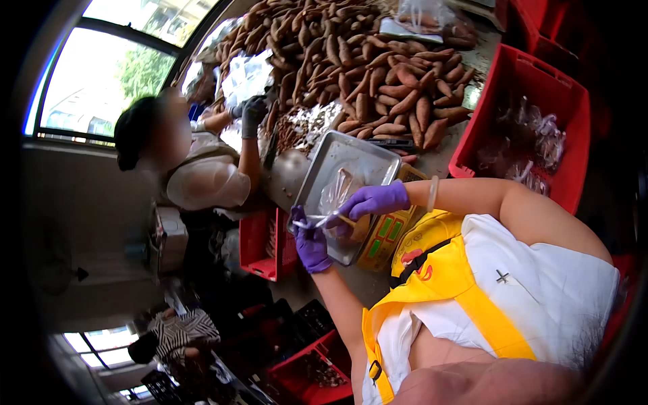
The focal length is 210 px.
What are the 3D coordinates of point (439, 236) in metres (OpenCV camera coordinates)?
(0.203, 0.067, 0.366)

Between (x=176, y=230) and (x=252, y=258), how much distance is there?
78.2cm

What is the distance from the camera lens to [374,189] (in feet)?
1.20

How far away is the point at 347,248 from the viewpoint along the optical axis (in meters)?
0.61

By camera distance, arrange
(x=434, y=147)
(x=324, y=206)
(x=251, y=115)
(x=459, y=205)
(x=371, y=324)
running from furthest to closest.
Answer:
1. (x=251, y=115)
2. (x=434, y=147)
3. (x=324, y=206)
4. (x=459, y=205)
5. (x=371, y=324)

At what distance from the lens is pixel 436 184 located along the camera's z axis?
13.47 inches

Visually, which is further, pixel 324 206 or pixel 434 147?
pixel 434 147

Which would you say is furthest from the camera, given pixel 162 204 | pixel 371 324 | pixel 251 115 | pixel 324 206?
pixel 162 204

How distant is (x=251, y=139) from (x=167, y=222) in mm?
1479

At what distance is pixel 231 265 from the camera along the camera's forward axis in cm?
174.4

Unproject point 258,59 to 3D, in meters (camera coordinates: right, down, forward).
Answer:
(-0.349, -0.652, 0.730)

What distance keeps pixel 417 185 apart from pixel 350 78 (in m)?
0.50

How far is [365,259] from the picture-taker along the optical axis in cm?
59.5

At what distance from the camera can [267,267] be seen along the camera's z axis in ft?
5.58

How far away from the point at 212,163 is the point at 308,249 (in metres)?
0.42

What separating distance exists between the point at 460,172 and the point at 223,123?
89.8 centimetres

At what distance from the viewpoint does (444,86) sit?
505 mm

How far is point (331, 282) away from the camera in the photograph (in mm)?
460

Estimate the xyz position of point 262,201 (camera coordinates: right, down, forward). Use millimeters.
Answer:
(-655, -15, 1800)

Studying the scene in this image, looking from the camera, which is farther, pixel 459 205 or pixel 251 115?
pixel 251 115

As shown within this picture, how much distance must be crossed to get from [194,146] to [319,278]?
623 mm

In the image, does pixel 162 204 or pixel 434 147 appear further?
pixel 162 204

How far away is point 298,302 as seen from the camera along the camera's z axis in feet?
6.41
